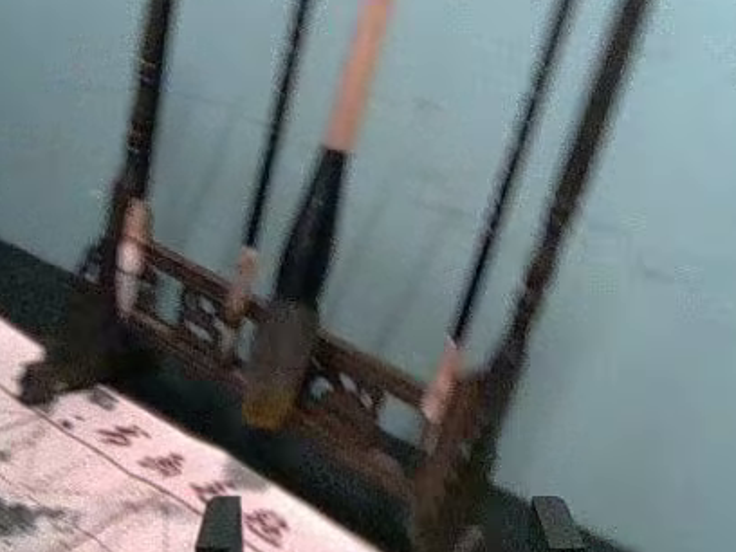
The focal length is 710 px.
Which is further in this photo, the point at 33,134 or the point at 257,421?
the point at 33,134

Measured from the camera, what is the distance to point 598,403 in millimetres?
422

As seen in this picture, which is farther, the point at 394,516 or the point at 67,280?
the point at 67,280

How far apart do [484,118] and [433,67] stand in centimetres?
4.5

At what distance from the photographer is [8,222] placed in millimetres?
642

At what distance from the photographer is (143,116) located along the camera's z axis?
38.0 centimetres

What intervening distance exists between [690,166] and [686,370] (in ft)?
0.368

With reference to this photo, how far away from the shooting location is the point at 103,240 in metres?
0.418

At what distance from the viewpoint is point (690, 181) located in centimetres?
38.6

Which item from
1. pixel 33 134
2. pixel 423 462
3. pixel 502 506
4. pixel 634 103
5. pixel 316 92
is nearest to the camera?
pixel 423 462

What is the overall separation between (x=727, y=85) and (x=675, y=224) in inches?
2.97

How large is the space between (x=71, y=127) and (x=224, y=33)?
17.6 cm

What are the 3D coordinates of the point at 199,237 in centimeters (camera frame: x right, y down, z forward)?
(-13.0, -3.0, 54.7)

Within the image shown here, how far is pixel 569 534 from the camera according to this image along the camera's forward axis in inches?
5.87

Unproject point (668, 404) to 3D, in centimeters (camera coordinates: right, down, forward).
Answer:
(17.1, 7.3, 40.4)

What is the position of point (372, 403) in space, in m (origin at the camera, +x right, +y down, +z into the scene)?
(0.002, 0.062, 0.343)

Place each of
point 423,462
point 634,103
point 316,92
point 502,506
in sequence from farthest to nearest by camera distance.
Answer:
point 316,92, point 502,506, point 634,103, point 423,462

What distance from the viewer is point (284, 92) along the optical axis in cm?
33.6

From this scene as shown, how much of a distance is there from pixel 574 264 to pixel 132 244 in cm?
25.5

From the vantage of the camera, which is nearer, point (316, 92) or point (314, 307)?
point (314, 307)

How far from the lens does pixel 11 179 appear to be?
63.2cm

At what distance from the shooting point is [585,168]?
0.274 metres

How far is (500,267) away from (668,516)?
0.573ft
